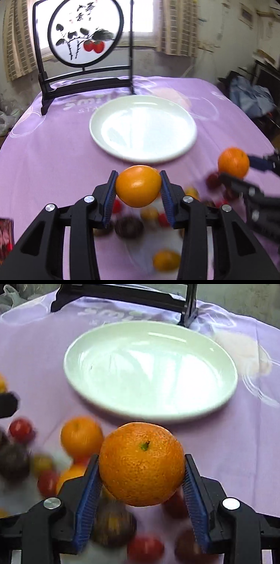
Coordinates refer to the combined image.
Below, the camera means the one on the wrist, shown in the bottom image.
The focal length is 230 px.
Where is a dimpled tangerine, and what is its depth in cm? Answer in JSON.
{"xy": [142, 463], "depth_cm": 9.7}
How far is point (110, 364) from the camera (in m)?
0.356
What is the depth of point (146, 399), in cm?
30.1
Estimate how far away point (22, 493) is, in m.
0.197
